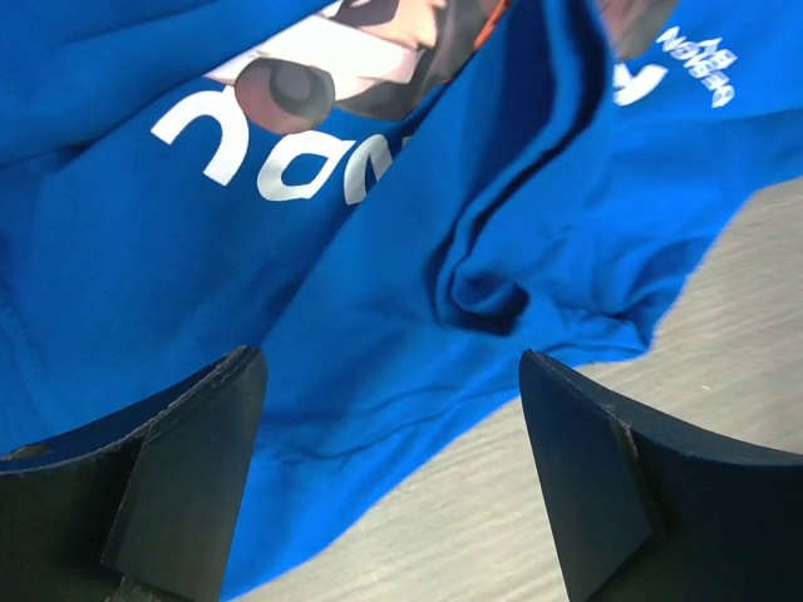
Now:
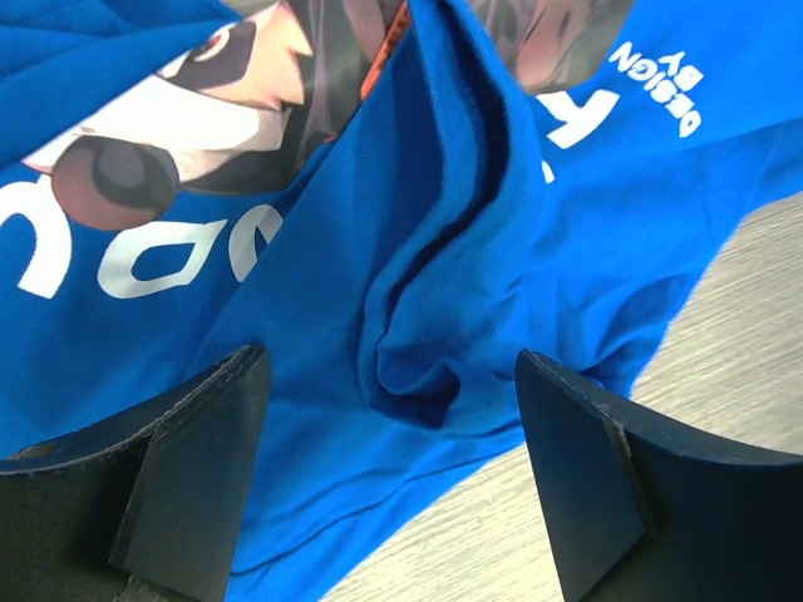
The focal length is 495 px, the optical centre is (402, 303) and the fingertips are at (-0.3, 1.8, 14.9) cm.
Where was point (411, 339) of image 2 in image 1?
[484, 265]
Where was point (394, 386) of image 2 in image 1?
[465, 304]
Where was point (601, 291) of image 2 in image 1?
[631, 247]
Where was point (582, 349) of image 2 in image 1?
[613, 295]
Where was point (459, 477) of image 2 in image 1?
[504, 400]
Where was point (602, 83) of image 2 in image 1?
[653, 59]
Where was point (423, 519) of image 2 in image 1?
[469, 440]
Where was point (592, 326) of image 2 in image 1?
[622, 276]
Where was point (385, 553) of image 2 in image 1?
[433, 469]
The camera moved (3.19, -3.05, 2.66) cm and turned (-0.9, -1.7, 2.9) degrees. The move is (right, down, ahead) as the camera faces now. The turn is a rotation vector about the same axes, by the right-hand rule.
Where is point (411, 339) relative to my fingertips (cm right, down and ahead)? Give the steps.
Match in image 1: (484, 265)
Lens distortion: small
Corrected for the turn = (484, 265) rotated by (0.9, 1.7, -2.9) degrees = (497, 252)
Shift in y = 252 - 339 = -87 px
Pixels from centre = 252 - 303 = -51 px
Depth = (focal length · move down - pixels from centre · move ahead) / shift = (495 · (-3.05) - (-51) · 2.66) / (-87) = (-1509.75 - (-135.66)) / (-87) = -1374.09 / (-87) = 15.8 cm
Right of the camera = (x - centre x) · depth / focal length = (411 - 402) · 15.8 / 495 = 0.3 cm
Down from the camera = (y - centre y) · depth / focal length = (339 - 303) · 15.8 / 495 = 1.1 cm
Offset = (right, down, depth) - fingertips = (0.3, 1.1, 15.8) - (-0.3, 1.8, 14.9) = (0.6, -0.7, 0.9) cm
Between the fingers? maybe
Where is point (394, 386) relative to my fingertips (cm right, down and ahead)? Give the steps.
Match in image 1: (465, 304)
Lens distortion: small
Corrected for the turn = (465, 304) rotated by (0.9, 1.7, -2.9) degrees = (480, 293)
Shift in y = 293 - 386 = -93 px
Pixels from centre = 293 - 303 = -10 px
Depth = (focal length · move down - pixels from centre · move ahead) / shift = (495 · (-3.05) - (-10) · 2.66) / (-93) = (-1509.75 - (-26.6)) / (-93) = -1483.15 / (-93) = 15.9 cm
Right of the camera = (x - centre x) · depth / focal length = (394 - 402) · 15.9 / 495 = -0.3 cm
Down from the camera = (y - centre y) · depth / focal length = (386 - 303) · 15.9 / 495 = 2.7 cm
Offset = (right, down, depth) - fingertips = (-0.3, 2.7, 15.9) - (-0.3, 1.8, 14.9) = (0.0, 0.9, 1.0) cm
Between the fingers? maybe
